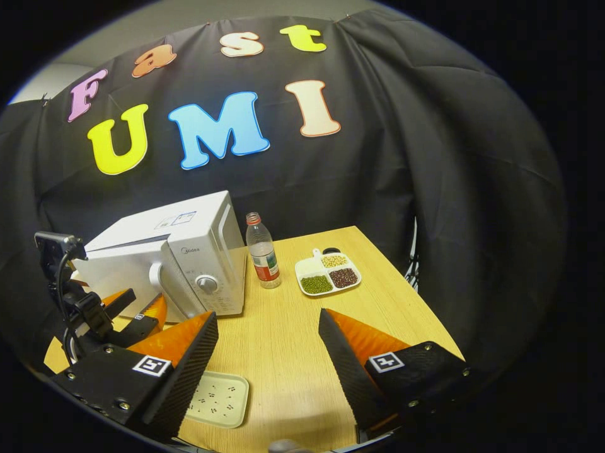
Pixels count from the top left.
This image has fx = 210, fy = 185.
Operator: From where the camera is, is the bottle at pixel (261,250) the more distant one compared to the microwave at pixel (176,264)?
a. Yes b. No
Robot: a
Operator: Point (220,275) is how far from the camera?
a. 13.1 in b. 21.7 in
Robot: a
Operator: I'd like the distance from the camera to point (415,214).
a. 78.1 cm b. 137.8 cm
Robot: a
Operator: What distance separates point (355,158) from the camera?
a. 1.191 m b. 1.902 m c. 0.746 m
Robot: c
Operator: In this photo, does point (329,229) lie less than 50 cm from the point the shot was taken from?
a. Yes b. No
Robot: b
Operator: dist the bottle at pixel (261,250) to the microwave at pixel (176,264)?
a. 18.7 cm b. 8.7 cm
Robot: a
